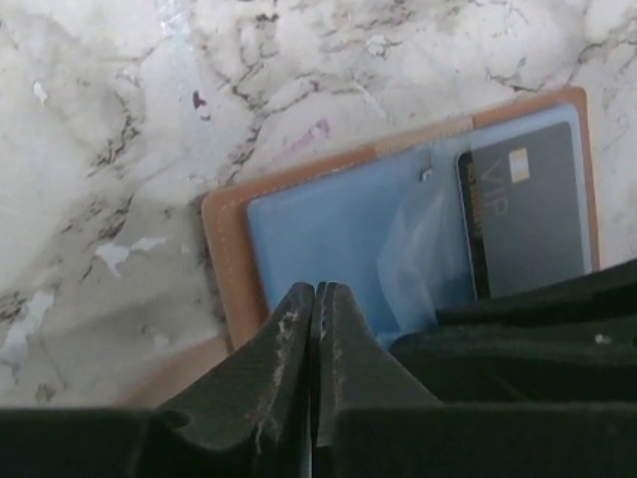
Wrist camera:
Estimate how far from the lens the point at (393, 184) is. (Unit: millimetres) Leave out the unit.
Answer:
200
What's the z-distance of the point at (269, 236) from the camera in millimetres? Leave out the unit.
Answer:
181
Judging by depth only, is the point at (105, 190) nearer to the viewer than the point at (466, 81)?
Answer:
Yes.
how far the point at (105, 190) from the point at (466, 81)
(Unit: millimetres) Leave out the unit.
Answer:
126
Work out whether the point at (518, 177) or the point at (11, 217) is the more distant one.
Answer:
point at (518, 177)
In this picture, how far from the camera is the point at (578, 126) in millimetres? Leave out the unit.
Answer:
233
